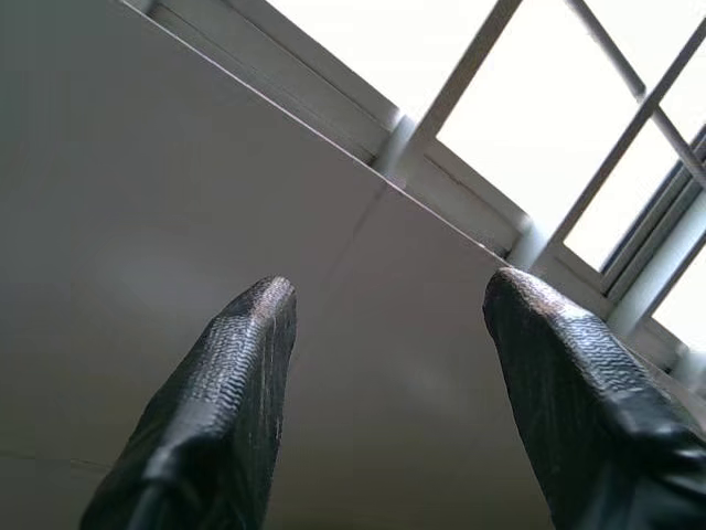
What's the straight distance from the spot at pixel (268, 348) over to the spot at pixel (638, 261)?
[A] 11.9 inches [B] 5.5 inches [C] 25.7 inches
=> C
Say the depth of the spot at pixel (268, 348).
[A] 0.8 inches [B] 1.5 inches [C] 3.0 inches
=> C
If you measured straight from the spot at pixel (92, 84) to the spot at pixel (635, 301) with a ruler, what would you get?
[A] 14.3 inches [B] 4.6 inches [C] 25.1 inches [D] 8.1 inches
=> C
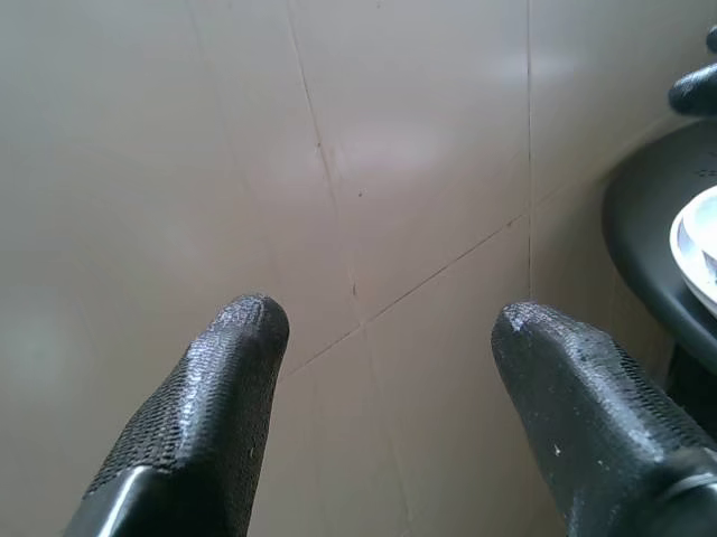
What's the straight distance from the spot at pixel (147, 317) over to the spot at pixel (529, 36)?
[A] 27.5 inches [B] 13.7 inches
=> B
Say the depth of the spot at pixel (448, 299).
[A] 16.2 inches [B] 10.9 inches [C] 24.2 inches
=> A
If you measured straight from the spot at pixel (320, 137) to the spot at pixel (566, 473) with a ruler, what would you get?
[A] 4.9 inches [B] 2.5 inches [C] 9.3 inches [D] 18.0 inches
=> C
